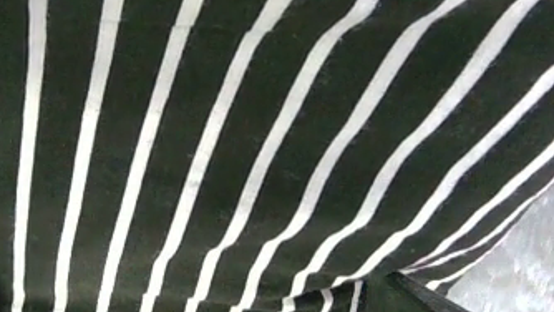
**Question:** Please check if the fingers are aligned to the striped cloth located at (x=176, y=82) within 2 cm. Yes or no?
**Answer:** No

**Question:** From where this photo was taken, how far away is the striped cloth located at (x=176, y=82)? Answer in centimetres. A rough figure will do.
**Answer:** 11 cm

